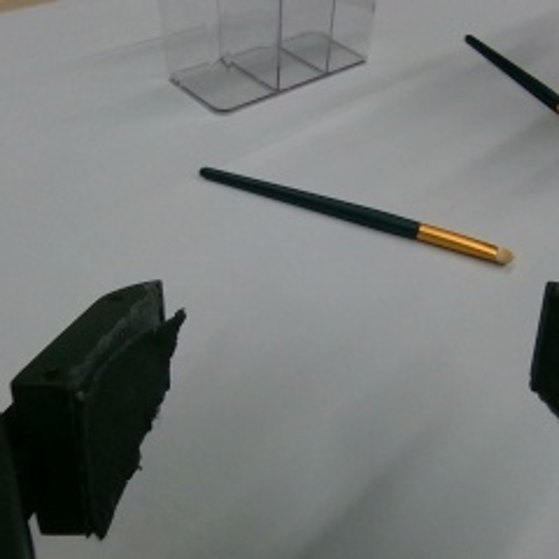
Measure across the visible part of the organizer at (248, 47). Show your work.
Real size ≈ 13.0 cm
Opposite edges: (166, 55), (364, 55)
Apparent size = 364 - 166 = 198 px
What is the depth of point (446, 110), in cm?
31.4
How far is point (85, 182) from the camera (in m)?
0.244
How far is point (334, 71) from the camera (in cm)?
33.2
